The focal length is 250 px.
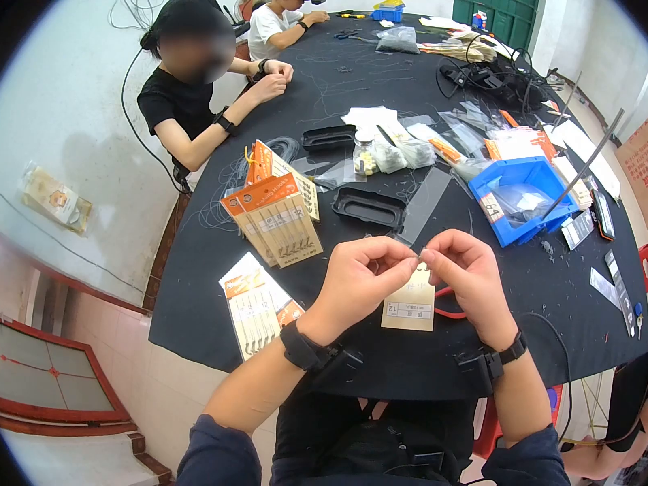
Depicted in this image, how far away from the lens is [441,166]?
1.359ft

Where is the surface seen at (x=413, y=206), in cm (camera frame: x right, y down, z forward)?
(14.6, -6.1, 38.9)

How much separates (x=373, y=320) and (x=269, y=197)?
20.4cm

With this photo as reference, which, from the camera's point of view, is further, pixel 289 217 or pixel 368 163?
pixel 368 163

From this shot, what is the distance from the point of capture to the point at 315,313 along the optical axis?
0.832 ft

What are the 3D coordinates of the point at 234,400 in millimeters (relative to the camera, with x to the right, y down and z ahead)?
(-112, 189, 246)

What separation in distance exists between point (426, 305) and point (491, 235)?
173mm

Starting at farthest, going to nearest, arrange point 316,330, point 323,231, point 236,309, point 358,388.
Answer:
point 323,231, point 236,309, point 358,388, point 316,330

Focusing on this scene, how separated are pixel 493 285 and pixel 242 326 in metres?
0.334

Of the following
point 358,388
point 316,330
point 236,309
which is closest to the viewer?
point 316,330

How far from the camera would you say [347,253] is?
24.7cm

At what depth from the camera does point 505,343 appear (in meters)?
0.202

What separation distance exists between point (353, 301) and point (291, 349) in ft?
0.279

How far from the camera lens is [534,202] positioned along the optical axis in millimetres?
300

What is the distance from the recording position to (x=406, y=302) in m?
0.315

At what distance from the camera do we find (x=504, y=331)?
0.203m

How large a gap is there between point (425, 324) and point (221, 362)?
299 mm

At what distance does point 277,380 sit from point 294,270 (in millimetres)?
167

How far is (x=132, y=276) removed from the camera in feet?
3.176

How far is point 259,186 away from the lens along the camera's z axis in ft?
0.911

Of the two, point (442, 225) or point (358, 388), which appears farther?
point (442, 225)

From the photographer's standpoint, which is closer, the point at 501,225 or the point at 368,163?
the point at 501,225

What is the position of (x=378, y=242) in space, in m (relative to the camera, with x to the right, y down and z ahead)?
(0.055, -0.001, 0.249)
